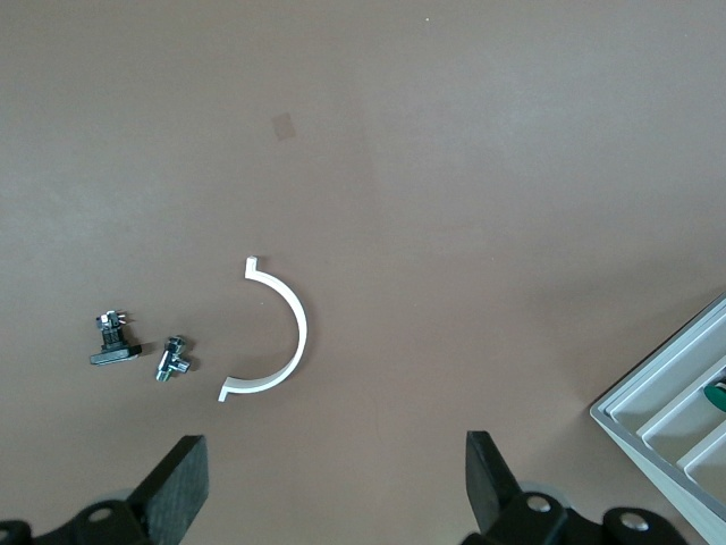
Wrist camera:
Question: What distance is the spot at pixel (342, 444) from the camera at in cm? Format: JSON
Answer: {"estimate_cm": 60.9}

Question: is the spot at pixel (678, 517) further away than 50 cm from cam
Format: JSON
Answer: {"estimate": true}

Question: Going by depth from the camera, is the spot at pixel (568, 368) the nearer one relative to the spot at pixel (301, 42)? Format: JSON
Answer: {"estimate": false}

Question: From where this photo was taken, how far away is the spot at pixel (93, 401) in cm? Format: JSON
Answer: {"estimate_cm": 58.4}

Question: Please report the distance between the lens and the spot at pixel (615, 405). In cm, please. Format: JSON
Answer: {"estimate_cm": 59.2}

